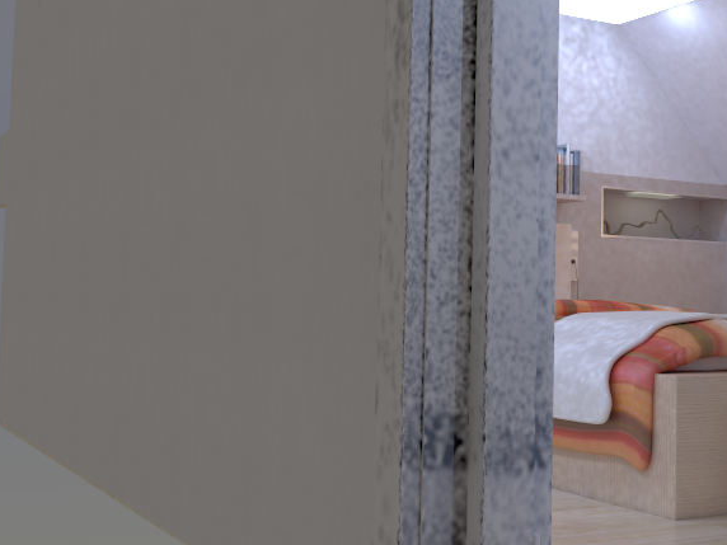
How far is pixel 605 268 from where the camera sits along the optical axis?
6439 millimetres

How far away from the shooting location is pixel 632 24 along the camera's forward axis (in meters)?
6.43

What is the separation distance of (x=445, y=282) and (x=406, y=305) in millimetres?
56

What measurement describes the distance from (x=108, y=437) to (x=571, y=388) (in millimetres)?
1287

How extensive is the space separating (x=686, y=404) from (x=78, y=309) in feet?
6.30

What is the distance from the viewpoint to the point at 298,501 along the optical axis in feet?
6.54

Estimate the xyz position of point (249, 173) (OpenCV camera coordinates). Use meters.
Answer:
(-0.23, -0.20, 2.28)

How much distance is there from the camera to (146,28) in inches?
120

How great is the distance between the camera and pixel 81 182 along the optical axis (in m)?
3.69

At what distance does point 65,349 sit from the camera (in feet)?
12.5

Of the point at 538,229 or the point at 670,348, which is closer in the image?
the point at 538,229

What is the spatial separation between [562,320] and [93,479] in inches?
57.1

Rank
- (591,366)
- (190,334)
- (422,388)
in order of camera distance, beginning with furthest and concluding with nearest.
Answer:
(591,366)
(190,334)
(422,388)

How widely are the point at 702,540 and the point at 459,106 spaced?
1.61 meters

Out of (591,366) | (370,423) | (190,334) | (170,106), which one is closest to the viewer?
(370,423)

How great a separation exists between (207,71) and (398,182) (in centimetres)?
135

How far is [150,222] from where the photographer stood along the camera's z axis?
2930 mm

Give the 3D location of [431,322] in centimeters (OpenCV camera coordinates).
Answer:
(8, 6, 129)

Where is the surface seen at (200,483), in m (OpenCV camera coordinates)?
(-0.35, 0.45, 2.48)

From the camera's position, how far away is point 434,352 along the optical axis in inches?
51.0

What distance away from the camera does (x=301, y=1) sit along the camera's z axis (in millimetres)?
2066

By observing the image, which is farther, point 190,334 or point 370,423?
point 190,334

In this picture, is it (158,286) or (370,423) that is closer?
(370,423)
